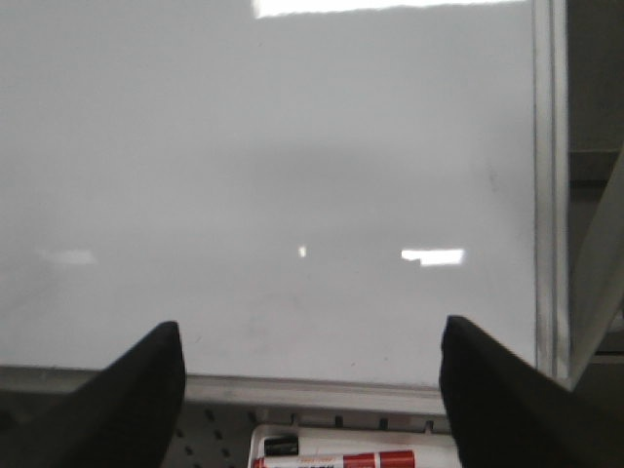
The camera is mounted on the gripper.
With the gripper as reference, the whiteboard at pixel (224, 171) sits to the left.
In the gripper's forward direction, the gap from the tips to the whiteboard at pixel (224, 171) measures 22 cm.
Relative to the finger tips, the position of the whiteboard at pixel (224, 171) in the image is higher.
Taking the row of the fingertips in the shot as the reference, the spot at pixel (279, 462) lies below it.
